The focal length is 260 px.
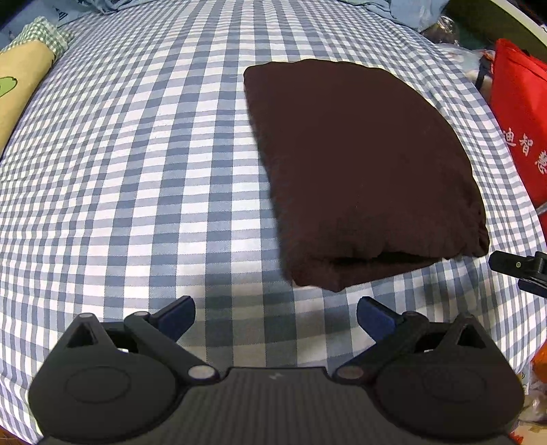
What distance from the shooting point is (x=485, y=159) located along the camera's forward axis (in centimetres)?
39.7

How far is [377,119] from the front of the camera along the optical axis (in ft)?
0.920

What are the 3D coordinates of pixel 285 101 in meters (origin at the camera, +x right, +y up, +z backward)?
(0.013, 0.176, -0.299)

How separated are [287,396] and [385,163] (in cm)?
26.5

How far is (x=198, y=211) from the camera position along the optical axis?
0.947 feet

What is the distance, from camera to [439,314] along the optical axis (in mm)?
274

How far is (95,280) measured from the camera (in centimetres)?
24.6

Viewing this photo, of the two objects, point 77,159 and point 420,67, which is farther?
point 420,67

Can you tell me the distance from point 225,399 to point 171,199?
0.281 meters

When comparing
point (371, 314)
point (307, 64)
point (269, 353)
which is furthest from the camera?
point (307, 64)

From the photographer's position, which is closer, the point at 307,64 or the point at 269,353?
the point at 269,353

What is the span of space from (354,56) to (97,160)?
0.557 meters

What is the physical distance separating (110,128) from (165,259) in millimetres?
256

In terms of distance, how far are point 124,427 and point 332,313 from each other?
250 millimetres

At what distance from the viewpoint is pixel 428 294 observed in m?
0.282

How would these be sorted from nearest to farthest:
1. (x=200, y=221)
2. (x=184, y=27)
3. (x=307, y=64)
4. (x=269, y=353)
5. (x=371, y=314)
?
(x=371, y=314), (x=269, y=353), (x=200, y=221), (x=307, y=64), (x=184, y=27)

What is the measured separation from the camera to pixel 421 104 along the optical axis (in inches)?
12.18

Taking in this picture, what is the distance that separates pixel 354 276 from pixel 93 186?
0.363 metres

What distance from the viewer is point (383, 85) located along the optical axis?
30.9cm

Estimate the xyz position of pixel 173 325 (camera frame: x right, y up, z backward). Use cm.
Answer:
(-5.1, -4.4, -11.4)

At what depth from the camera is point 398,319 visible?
97 mm

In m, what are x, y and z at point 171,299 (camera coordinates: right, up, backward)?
(-0.112, -0.067, -0.250)

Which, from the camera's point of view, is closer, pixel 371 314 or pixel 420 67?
pixel 371 314
